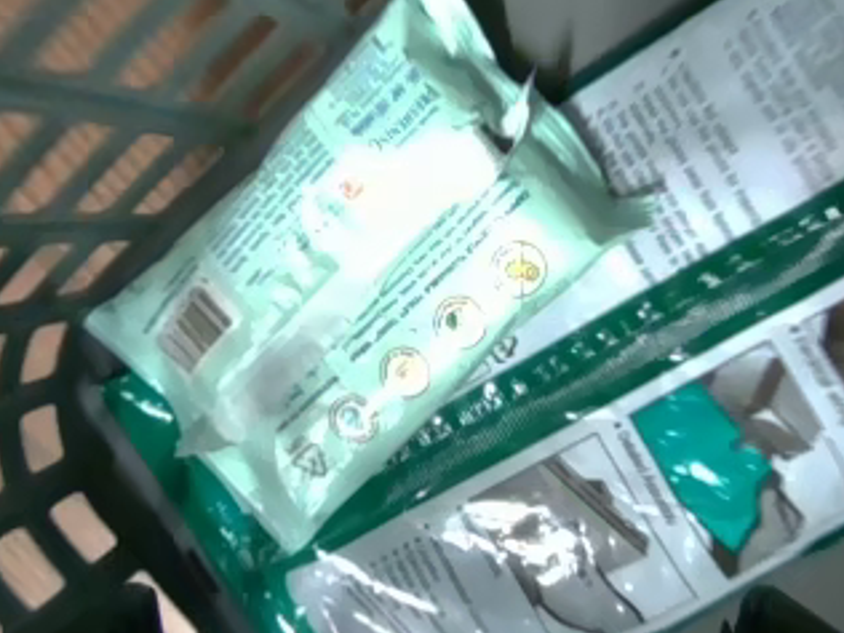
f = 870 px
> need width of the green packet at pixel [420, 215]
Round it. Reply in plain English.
The breadth of the green packet at pixel [420, 215] is about 7 cm.
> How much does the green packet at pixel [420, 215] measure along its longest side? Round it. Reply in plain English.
From one end to the other, the green packet at pixel [420, 215] is roughly 13 cm.
